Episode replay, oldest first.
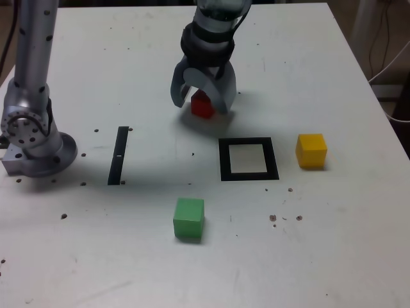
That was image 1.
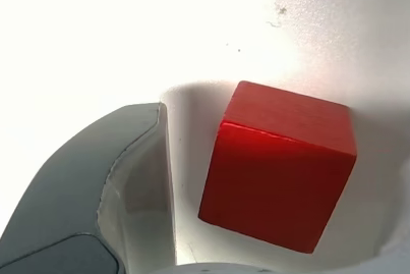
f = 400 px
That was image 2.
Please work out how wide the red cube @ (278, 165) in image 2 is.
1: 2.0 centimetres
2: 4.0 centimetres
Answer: 2: 4.0 centimetres
